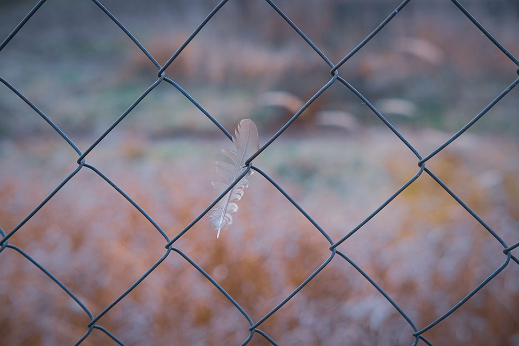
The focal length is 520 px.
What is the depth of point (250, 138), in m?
0.204
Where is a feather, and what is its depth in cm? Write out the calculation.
Location: (232, 173)
Endpoints: (216, 237), (250, 119)
Apparent size = sqrt((250 - 216)^2 + (237 - 119)^2) = 123 px
Physical size: about 5.0 cm
Depth = focal length * physical size / apparent size = 520 * 5.0 / 123 = 21.1 cm
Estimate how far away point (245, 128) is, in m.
0.203
